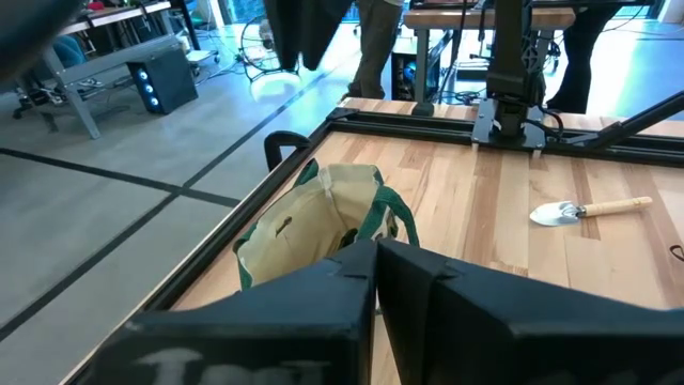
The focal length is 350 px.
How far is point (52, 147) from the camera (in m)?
2.804
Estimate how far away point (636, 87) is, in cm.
260.9
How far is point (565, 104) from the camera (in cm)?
191.1
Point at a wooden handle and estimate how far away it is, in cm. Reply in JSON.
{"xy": [635, 203], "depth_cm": 48.3}
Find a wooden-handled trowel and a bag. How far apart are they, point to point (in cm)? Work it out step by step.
Wooden-handled trowel: pixel (554, 214), depth: about 48.3 cm
Bag: pixel (338, 209), depth: about 41.5 cm
Offset in the image plane: about 30.2 cm
Depth offset = 48.3 - 41.5 = 6.8 cm
Straight-line distance = sqrt(offset in the image plane^2 + depth offset^2) = sqrt(30.2^2 + 6.8^2) = 31.0 cm
